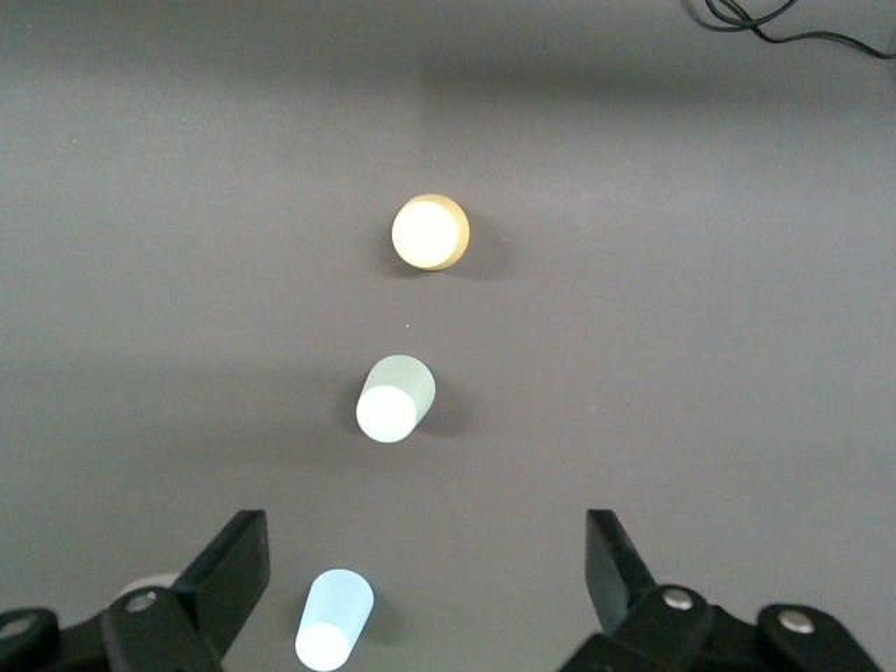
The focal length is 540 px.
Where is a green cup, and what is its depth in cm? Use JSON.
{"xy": [392, 398], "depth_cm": 48.9}
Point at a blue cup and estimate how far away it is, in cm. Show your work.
Pixel: (332, 619)
Opposite edges: (304, 608), (361, 632)
Size in pixels = √((361 − 304)² + (632 − 608)²) = 62 px
Real size ≈ 6.7 cm
Depth = focal length × real size / size in pixels = 540 × 6.7 / 62 = 58.4 cm
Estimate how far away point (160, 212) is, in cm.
56.1
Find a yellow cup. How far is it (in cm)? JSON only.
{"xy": [431, 231], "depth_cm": 46.8}
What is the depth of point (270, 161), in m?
0.547
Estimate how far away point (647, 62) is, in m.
0.516
